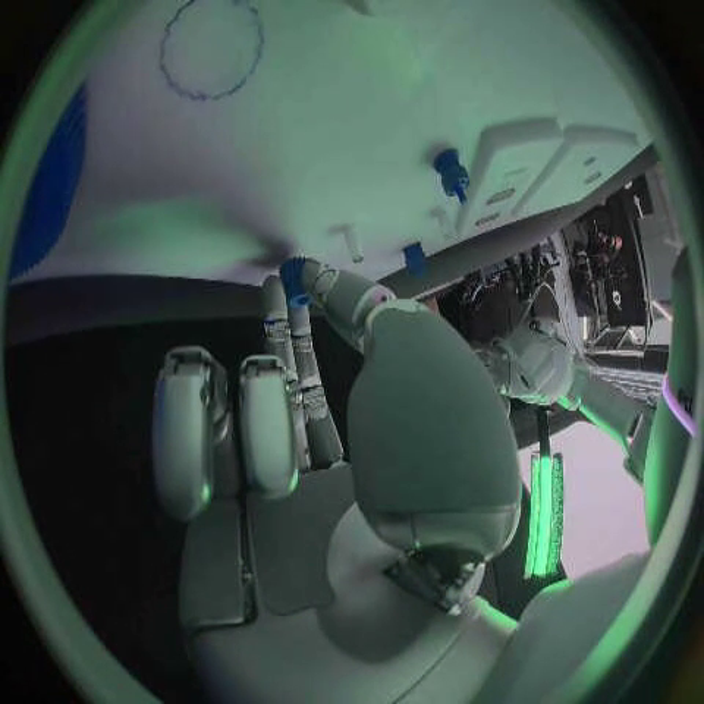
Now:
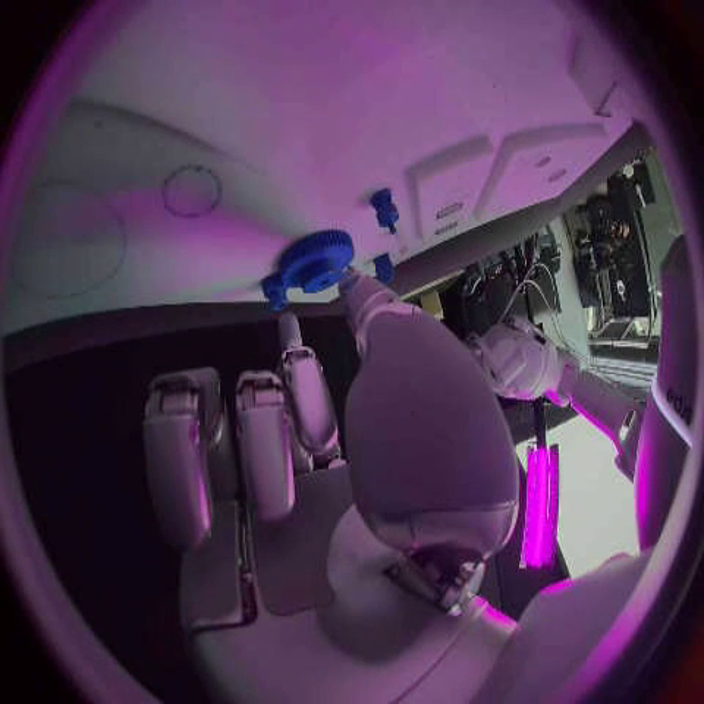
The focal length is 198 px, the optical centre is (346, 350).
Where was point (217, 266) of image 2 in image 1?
[222, 218]
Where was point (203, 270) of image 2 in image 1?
[200, 222]
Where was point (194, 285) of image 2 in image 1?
[186, 248]
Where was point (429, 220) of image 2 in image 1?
[479, 205]
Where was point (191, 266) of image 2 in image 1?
[183, 210]
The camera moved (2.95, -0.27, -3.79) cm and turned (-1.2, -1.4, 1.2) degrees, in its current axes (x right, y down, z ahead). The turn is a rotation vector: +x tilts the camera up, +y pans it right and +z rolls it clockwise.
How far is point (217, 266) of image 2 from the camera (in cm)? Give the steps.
Same point in image 1: (222, 218)
Lens distortion: too large to triangulate
Depth ≈ 10.6 cm
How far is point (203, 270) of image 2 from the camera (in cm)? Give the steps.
Same point in image 1: (200, 222)
Lens distortion: too large to triangulate
Depth ≈ 10.1 cm
